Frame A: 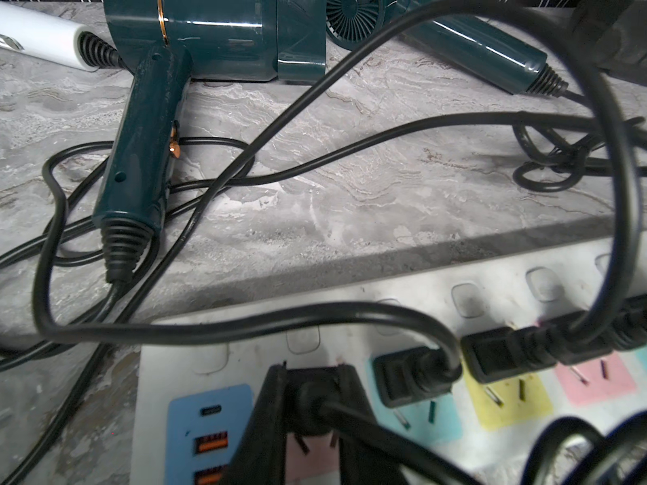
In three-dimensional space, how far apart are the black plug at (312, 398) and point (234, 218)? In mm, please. About 122 mm.
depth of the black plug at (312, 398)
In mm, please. About 81 mm.
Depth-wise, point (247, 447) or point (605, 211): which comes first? Point (247, 447).
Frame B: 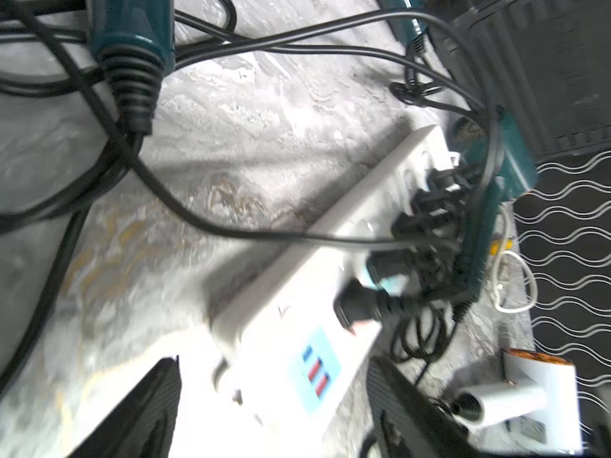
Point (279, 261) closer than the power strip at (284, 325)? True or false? False.
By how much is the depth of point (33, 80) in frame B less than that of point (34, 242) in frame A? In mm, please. 52 mm.
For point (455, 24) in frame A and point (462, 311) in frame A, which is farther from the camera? Point (455, 24) in frame A.
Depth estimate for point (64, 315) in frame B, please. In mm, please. About 107 mm.
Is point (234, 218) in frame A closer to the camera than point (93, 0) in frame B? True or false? False.
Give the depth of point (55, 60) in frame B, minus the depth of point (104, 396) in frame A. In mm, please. -25 mm.
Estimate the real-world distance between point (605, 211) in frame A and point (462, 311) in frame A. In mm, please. About 153 mm.
